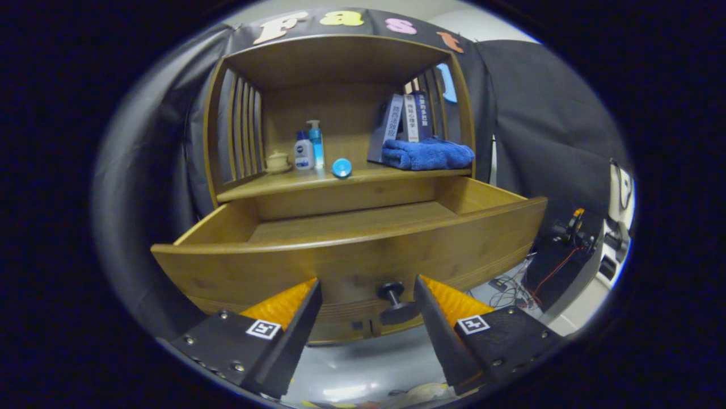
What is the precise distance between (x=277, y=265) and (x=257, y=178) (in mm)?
442

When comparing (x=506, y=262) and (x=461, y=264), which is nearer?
(x=461, y=264)

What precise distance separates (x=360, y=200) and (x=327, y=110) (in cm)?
40.5

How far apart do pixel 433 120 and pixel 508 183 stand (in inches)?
34.53

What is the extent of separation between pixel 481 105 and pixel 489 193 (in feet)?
3.120

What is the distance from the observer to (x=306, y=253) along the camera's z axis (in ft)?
0.413

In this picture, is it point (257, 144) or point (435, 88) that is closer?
point (435, 88)

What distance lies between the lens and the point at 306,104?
1.716 ft

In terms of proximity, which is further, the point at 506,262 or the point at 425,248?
the point at 506,262

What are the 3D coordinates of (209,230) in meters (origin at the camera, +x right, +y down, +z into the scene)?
(-0.226, 0.030, 0.190)

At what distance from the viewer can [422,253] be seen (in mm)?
150

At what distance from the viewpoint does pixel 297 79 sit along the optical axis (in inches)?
16.94

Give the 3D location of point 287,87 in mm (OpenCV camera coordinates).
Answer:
(-289, -513, 474)

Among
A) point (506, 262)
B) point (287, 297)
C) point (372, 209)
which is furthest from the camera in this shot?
point (372, 209)

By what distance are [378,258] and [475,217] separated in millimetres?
100

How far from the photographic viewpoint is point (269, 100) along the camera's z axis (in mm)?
480

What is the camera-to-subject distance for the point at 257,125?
1.510 feet

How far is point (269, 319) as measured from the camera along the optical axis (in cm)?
7.5

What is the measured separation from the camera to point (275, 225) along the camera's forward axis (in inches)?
16.10

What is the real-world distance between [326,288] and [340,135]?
1.949ft

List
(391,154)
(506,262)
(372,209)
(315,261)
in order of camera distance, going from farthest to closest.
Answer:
(372,209), (391,154), (506,262), (315,261)

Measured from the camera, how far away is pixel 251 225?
0.369 m

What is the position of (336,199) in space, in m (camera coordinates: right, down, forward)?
(-0.077, -0.035, 0.450)
